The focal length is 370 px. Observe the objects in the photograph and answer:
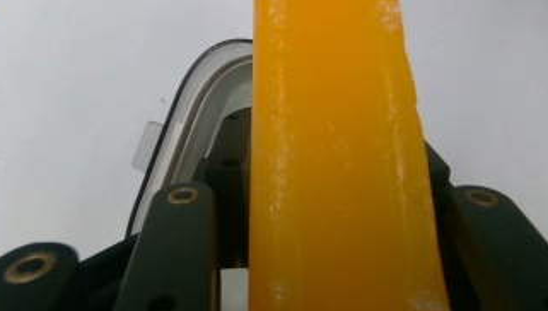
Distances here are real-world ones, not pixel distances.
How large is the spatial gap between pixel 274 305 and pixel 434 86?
18.5 centimetres

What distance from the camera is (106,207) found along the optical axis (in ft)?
0.688

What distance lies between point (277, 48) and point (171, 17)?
0.174m

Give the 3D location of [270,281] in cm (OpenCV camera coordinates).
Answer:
(-0.1, 2.3, 6.8)

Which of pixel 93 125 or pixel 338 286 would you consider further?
pixel 93 125

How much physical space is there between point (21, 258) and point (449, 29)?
234 mm

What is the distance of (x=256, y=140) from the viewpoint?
77mm

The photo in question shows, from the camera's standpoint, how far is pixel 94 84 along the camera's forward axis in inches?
8.84

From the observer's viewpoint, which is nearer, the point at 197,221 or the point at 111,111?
the point at 197,221

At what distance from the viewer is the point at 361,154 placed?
7.5cm

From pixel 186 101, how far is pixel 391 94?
0.367 feet

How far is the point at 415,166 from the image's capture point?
0.075m

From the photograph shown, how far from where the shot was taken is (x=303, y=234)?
0.229 ft

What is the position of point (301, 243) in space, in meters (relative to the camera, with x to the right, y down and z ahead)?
(0.005, 0.016, 0.069)

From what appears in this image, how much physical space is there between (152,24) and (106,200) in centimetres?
11.0

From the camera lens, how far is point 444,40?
217 millimetres

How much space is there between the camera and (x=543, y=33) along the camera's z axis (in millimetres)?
215

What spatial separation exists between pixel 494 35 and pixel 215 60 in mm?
169

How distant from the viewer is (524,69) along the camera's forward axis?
211 millimetres

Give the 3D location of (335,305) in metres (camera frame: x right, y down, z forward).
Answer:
(0.011, 0.027, 0.066)

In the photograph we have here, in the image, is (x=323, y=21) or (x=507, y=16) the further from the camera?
(x=507, y=16)
